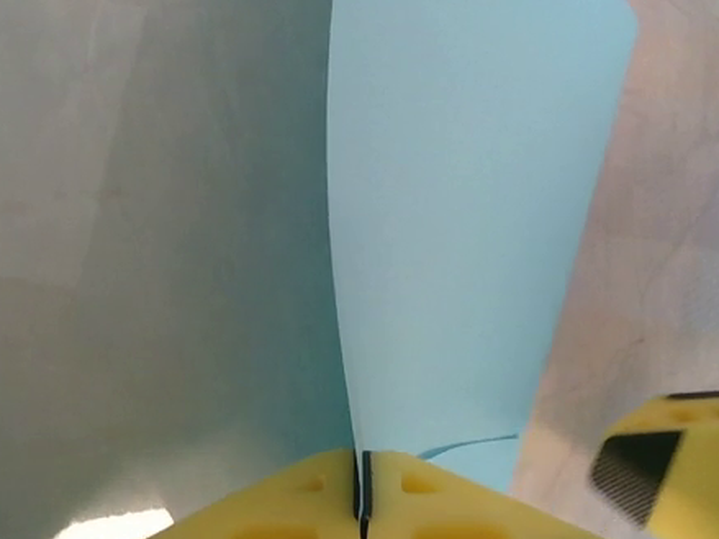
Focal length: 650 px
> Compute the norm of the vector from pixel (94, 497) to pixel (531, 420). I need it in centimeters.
Around 12.2 cm, point to point.
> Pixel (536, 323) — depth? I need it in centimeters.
Approximately 17.0 cm.
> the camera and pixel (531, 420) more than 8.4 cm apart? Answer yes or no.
yes
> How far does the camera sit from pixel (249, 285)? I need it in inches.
Its depth is about 4.1 in.
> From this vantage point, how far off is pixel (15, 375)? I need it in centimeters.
Roughly 8.2 cm from the viewpoint.
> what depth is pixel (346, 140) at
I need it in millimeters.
The depth is 114 mm.
